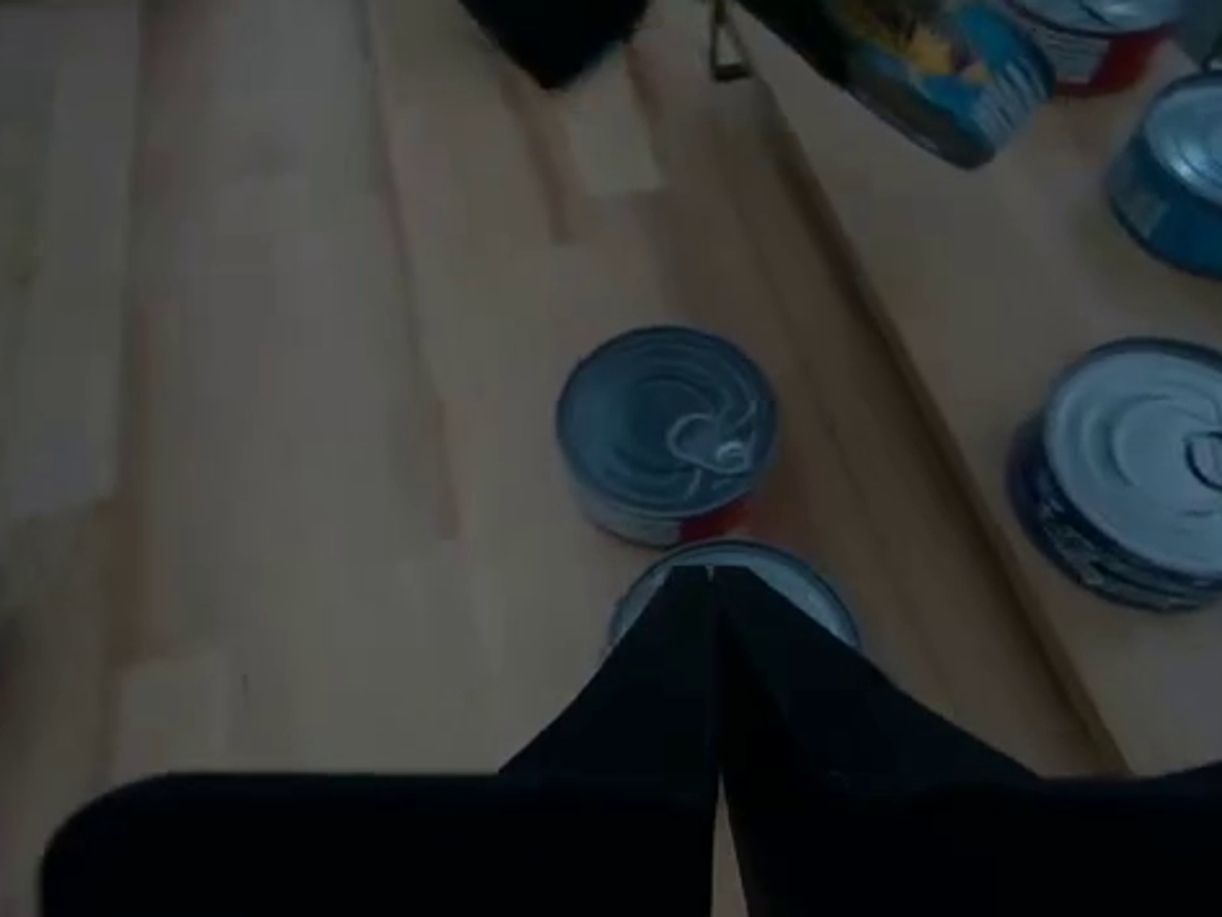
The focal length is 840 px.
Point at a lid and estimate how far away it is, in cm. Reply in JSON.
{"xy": [1187, 461], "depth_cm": 25.9}
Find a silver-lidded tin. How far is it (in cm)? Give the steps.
Pixel: (665, 422)
Edge pixels: (566, 460), (776, 407)
Size in pixels = √((776 − 566)² + (460 − 407)²) = 217 px
True size ≈ 8.3 cm
Depth = focal length × true size / size in pixels = 840 × 8.3 / 217 = 32.1 cm
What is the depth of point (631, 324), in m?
0.385
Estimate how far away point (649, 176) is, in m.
0.432
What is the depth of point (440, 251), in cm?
41.2
